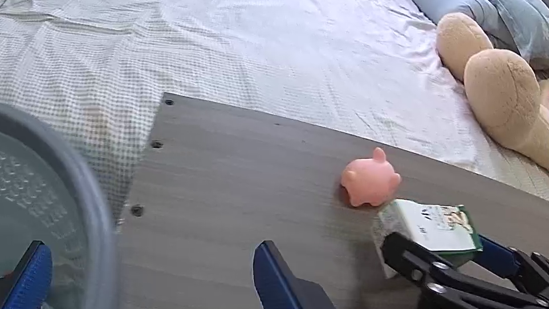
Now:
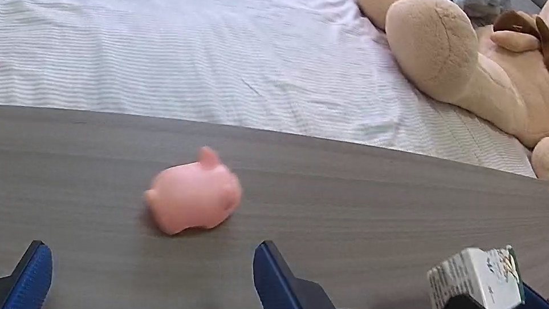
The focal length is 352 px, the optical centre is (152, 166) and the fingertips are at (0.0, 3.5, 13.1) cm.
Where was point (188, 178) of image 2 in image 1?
[372, 166]
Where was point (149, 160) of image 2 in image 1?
[332, 157]
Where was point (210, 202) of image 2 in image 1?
[386, 183]
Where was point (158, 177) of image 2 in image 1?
[351, 164]
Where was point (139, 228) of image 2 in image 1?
[333, 200]
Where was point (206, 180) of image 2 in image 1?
[382, 169]
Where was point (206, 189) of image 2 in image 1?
[383, 174]
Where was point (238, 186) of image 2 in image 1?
[399, 177]
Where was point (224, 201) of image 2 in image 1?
[391, 185]
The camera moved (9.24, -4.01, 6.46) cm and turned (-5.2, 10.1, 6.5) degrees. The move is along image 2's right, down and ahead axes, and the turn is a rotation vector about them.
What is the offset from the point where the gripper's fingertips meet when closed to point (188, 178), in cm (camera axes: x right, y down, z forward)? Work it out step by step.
Match in image 1: (372, 166)
Lens distortion: too large to triangulate
Depth by eye ≈ 16.3 cm
Right of the camera = (x − centre x) × depth / focal length = (188 − 152) × 16.3 / 352 = 1.7 cm
Down from the camera = (y − centre y) × depth / focal length = (178 − 166) × 16.3 / 352 = 0.6 cm
Offset = (right, down, depth) − fingertips = (1.7, 0.6, 16.3) − (0.0, 3.5, 13.1) = (1.7, -2.9, 3.2) cm
Would the fingertips close on that exact spot? no
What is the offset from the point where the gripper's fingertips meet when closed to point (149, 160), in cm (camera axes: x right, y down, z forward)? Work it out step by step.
Match in image 1: (332, 157)
Lens distortion: too large to triangulate
Depth by eye ≈ 20.0 cm
Right of the camera = (x − centre x) × depth / focal length = (149 − 152) × 20.0 / 352 = -0.2 cm
Down from the camera = (y − centre y) × depth / focal length = (160 − 166) × 20.0 / 352 = -0.3 cm
Offset = (right, down, depth) − fingertips = (-0.2, -0.3, 20.0) − (0.0, 3.5, 13.1) = (-0.2, -3.8, 6.9) cm
Would the fingertips close on that exact spot? no
